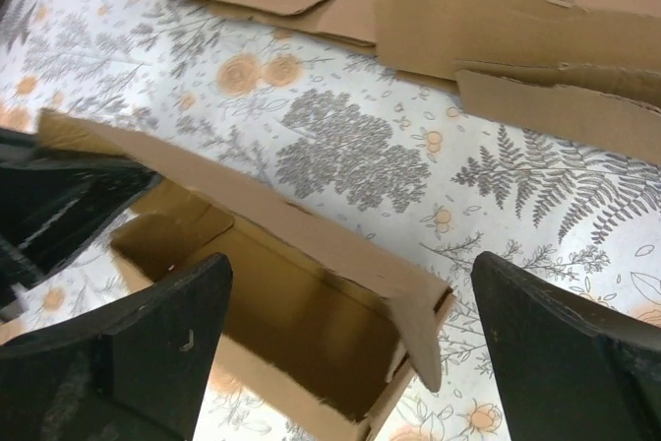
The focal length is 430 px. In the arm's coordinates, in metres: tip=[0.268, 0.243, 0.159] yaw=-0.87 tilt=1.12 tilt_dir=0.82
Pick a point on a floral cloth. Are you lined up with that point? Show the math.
Floral cloth: pixel (449, 184)
Spot straight below the gripper: (405, 287)
Error right in the image ≈ 0.034 m
Error up in the image ≈ 0.072 m
Image right, in the arm's axes = (cos(yaw), sin(yaw)) = (cos(-0.87), sin(-0.87)) = (0.645, -0.764)
Image up, in the arm's axes = (-sin(yaw), cos(yaw)) = (0.764, 0.645)
Move = error right · image right + error up · image up = 0.034 · (0.645, -0.764) + 0.072 · (0.764, 0.645) = (0.077, 0.020) m
New position = tip + move = (0.268, 0.243) + (0.077, 0.020) = (0.345, 0.263) m
Length of the move = √(0.077² + 0.020²) = 0.080 m
Lined up (within 0.02 m)? 0.080 ≥ 0.02, so no
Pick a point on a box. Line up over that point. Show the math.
Box: pixel (335, 305)
Spot straight below the gripper: (405, 287)
Error right in the image ≈ -0.042 m
Error up in the image ≈ -0.013 m
Image right, in the arm's axes = (cos(yaw), sin(yaw)) = (cos(-0.87), sin(-0.87)) = (0.645, -0.764)
Image up, in the arm's axes = (-sin(yaw), cos(yaw)) = (0.764, 0.645)
Move = error right · image right + error up · image up = -0.042 · (0.645, -0.764) + (-0.013) · (0.764, 0.645) = (-0.037, 0.024) m
New position = tip + move = (0.268, 0.243) + (-0.037, 0.024) = (0.231, 0.267) m
Length of the move = √((-0.037)² + 0.024²) = 0.044 m
Lined up before moving (within 0.02 m)? 0.044 ≥ 0.02, so no
